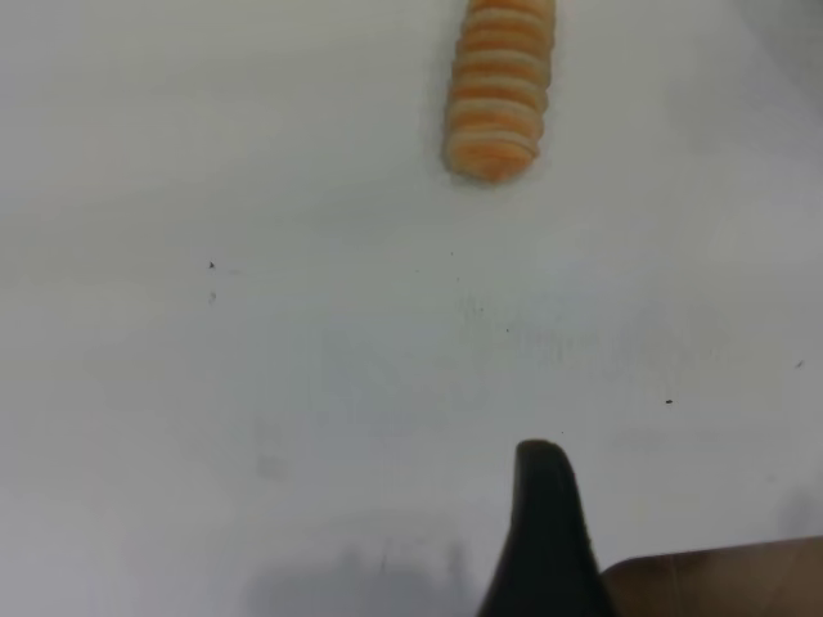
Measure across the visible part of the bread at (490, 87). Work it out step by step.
Physical size ≈ 6.1 cm
Endpoints: (451, 83), (545, 94)
Size in pixels = √((545 − 451)² + (94 − 83)²) = 95 px
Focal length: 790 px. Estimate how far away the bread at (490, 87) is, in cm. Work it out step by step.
Distance from the camera = focal length × physical size ÷ size in pixels = 790 × 6.1 ÷ 95 = 50.7 cm
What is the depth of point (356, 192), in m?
0.526
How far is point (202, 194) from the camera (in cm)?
52.3
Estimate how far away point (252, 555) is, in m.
0.461
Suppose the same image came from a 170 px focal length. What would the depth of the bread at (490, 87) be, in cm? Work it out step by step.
Distance from the camera = focal length × physical size ÷ size in pixels = 170 × 6.1 ÷ 95 = 10.9 cm
